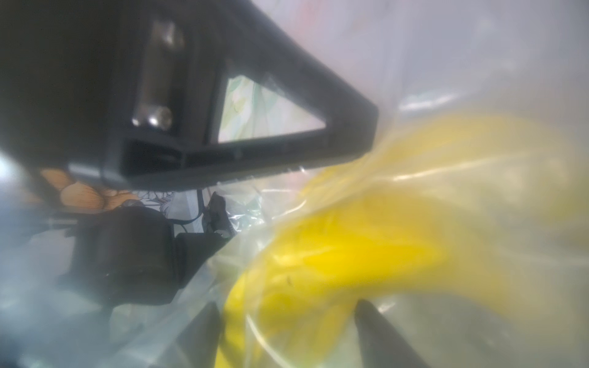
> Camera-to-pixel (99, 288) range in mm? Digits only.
178
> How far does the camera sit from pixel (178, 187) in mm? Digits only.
70
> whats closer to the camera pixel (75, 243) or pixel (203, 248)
pixel (75, 243)
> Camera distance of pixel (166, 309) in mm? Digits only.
208
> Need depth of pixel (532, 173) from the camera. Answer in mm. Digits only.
86
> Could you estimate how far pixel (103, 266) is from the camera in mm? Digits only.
185
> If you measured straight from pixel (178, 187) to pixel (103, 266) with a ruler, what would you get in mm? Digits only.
184
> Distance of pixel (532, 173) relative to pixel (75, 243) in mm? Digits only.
329
